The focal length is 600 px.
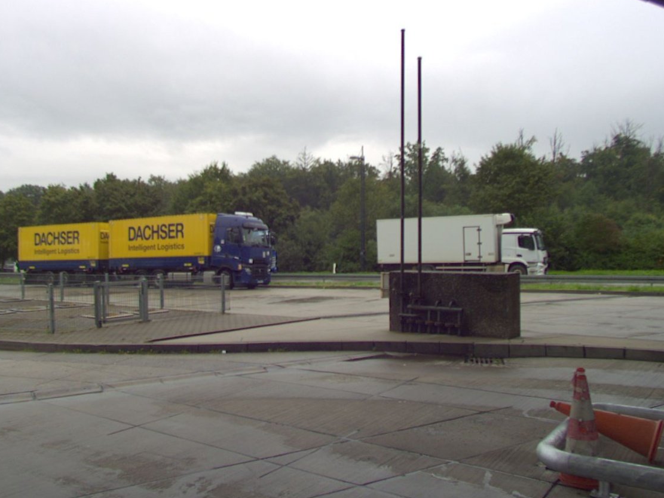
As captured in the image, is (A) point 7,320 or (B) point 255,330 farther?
(A) point 7,320

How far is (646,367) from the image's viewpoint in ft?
26.8

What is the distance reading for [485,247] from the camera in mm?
36699

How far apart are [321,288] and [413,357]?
2176 cm

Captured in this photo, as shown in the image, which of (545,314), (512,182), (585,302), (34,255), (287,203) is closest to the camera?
(545,314)

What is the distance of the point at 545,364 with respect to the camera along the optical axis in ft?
28.1

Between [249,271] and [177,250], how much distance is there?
474cm

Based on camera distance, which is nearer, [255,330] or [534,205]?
[255,330]

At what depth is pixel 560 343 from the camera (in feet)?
30.6

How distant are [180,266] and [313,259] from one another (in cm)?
2225

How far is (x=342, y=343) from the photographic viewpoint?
9.59 metres

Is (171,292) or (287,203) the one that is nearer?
(171,292)

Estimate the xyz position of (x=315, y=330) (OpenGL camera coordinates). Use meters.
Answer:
(-0.31, -1.49, -11.16)

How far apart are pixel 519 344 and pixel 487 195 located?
36.4 meters

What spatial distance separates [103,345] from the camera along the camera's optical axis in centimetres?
952

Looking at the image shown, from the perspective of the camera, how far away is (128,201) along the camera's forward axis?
187 ft

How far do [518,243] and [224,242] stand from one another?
56.8 ft

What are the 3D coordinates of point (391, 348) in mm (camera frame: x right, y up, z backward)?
(917, -1535, -9563)

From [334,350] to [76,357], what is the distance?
4.15 meters

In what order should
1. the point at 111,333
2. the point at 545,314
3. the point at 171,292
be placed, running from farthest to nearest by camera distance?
the point at 545,314
the point at 171,292
the point at 111,333

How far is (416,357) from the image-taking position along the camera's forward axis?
9372mm

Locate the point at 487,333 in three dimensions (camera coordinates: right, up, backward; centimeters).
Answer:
(251, -134, -1001)

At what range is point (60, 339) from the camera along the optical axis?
1023 cm
